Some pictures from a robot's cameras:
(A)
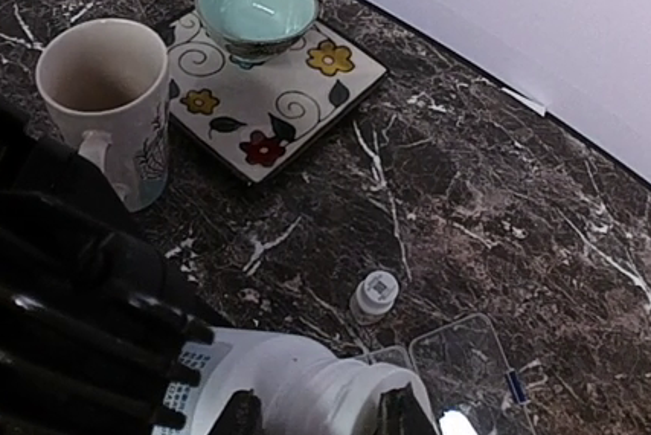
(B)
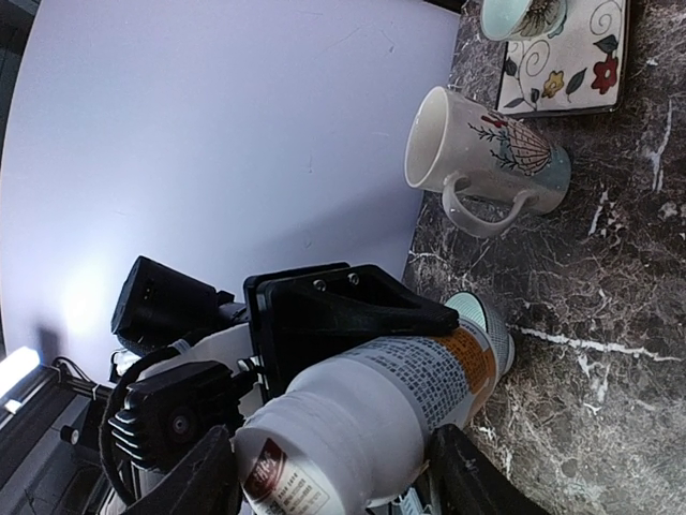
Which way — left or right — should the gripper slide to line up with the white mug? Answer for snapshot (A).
Left.
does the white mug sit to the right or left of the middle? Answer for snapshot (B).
Right.
